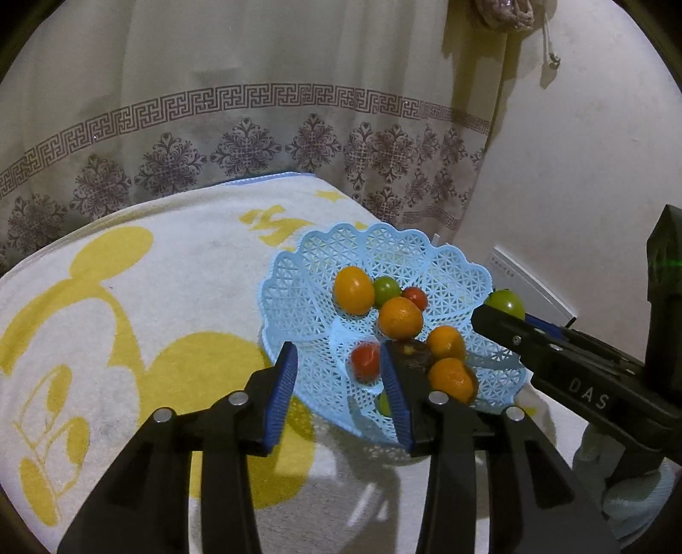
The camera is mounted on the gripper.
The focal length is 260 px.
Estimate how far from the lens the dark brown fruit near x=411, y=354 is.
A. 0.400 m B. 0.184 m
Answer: B. 0.184 m
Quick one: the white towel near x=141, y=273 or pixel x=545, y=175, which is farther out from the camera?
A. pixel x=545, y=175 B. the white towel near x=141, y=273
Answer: A. pixel x=545, y=175
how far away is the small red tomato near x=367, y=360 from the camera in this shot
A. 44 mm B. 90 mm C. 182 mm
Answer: C. 182 mm
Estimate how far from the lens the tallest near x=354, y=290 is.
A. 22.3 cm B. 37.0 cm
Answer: A. 22.3 cm
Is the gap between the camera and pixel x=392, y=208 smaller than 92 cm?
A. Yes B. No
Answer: A. Yes
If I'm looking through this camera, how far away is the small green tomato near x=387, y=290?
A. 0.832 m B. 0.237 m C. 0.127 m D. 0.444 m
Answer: B. 0.237 m
